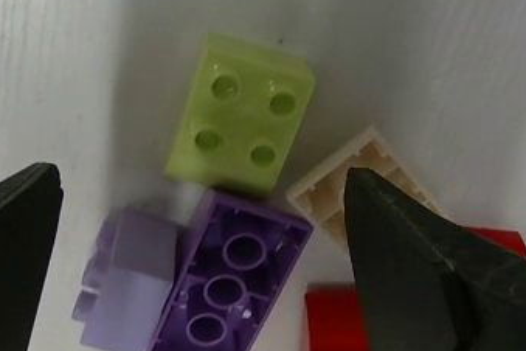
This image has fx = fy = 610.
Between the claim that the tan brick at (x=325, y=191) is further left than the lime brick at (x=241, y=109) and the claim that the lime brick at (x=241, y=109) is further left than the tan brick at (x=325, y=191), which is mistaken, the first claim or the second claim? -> The first claim
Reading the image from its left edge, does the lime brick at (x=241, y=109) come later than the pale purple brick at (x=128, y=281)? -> Yes
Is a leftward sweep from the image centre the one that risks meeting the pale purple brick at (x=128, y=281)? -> Yes
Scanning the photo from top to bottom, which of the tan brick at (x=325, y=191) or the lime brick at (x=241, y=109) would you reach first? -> The lime brick
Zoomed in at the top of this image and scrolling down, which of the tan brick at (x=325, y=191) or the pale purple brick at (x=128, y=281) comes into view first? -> The tan brick
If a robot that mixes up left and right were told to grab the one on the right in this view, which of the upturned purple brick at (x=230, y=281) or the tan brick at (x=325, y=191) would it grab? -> The upturned purple brick
